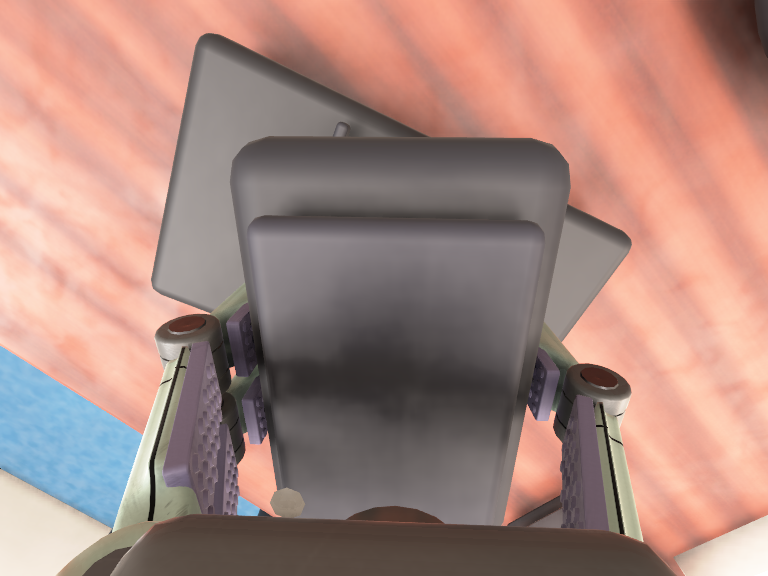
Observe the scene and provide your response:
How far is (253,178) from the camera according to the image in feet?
0.25

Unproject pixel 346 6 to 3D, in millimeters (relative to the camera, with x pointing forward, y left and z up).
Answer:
(177, 19, 141)

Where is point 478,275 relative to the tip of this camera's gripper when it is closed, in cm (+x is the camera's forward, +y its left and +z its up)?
(-6.2, -1.4, 1.9)

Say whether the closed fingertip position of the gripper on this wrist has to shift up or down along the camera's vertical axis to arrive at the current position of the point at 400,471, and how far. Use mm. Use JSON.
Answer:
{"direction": "down", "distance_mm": 31}

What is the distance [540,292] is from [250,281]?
0.232 ft

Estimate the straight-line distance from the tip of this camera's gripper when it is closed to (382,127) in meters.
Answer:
0.09

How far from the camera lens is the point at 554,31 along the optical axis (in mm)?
179

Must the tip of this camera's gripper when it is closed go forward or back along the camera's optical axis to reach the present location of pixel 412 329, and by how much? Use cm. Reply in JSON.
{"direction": "back", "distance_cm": 5.7}

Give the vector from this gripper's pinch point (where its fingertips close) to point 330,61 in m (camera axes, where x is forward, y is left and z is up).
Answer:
(0.055, 0.032, 0.136)

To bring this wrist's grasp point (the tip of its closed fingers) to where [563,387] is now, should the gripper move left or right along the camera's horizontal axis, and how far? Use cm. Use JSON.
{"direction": "right", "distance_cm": 4.4}

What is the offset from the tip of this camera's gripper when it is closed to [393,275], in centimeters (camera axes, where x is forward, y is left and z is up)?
(-6.1, 0.2, 1.9)

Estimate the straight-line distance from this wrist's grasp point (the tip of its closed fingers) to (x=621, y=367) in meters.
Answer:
0.21

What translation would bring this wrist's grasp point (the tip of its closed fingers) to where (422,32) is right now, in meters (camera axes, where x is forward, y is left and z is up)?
(0.049, -0.015, 0.147)

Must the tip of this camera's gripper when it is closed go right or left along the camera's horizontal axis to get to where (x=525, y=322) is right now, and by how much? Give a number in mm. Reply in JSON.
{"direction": "right", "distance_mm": 25}

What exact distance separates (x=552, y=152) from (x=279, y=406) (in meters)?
0.08

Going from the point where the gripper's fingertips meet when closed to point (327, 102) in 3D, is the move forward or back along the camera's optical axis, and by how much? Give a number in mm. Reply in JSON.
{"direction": "forward", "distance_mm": 18}

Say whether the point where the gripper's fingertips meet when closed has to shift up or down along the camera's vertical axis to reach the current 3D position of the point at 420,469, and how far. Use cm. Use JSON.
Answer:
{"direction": "down", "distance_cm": 3.0}

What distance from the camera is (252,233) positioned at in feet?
0.23

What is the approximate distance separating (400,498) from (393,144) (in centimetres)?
8.9

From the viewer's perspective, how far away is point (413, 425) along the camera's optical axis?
8.5 cm
